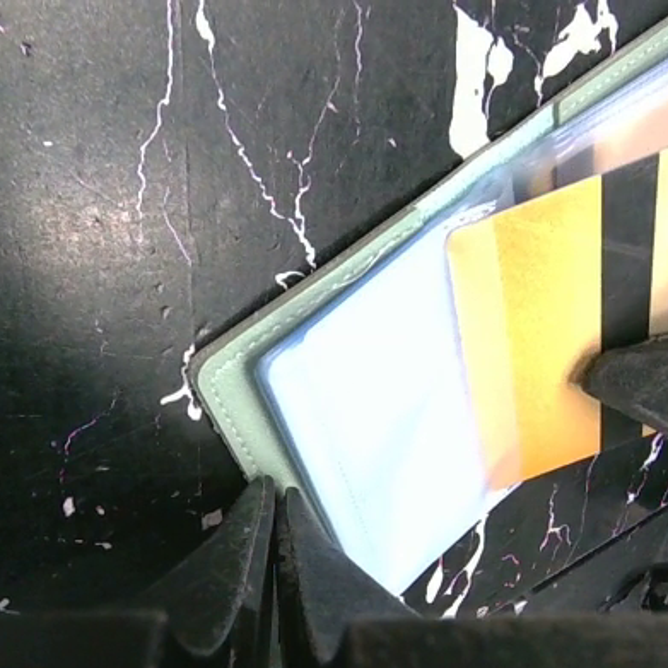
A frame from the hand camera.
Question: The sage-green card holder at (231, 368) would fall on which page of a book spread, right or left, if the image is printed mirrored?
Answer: Right

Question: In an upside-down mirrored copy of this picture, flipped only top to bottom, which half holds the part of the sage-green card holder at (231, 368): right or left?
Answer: Left

